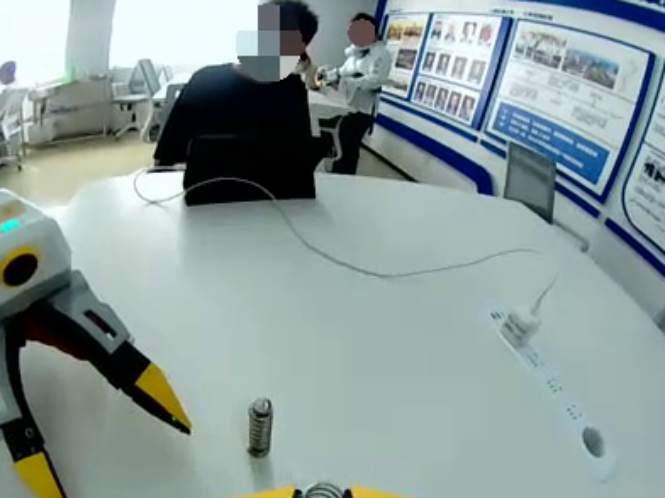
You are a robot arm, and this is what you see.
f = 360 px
I want to know how far the wall posters seen at column 572, row 105 is from the camera. roughly 179.6 centimeters
How much is the distance from the wall posters seen at column 572, row 105 to the spot at pixel column 292, row 265? roughly 231.4 centimeters
Please tell me the depth of the spot at pixel column 594, row 138 as seen from the camera. roughly 167.7 centimeters
The spot at pixel column 122, row 146 is how far from the camera? roughly 331.9 centimeters
From where this photo was taken, how far away is the spot at pixel column 433, row 407? roughly 28.6 centimeters
Verify: the spot at pixel column 292, row 265 has smaller depth from the camera than the spot at pixel column 50, row 354. Write 1 for yes and 0 for no. 0
Which has more distance from the camera: the spot at pixel column 385, row 298 or the spot at pixel column 353, row 326? the spot at pixel column 385, row 298
